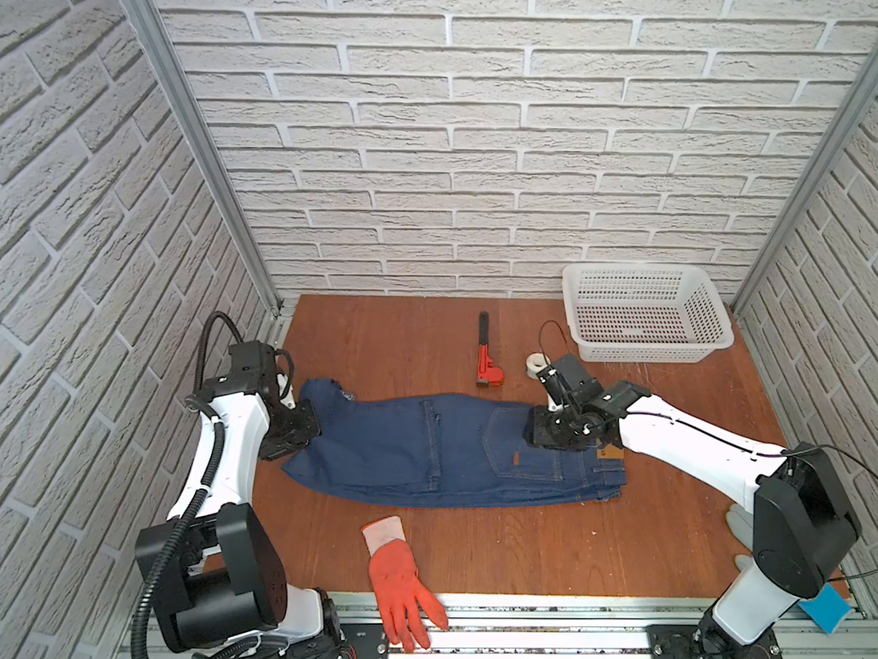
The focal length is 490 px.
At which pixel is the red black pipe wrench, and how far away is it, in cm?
(488, 374), 109.1 cm
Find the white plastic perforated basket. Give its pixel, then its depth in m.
(669, 312), 1.240 m
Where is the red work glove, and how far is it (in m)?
(404, 602), 0.783 m
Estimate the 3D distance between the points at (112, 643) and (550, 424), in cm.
74.2
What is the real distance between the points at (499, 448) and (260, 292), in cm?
72.2
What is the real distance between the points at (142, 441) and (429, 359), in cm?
55.7
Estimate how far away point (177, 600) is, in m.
0.421
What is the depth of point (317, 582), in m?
0.828
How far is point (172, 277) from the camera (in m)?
0.864
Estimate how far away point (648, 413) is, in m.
0.586
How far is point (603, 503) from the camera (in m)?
0.909
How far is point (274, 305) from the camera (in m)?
1.247
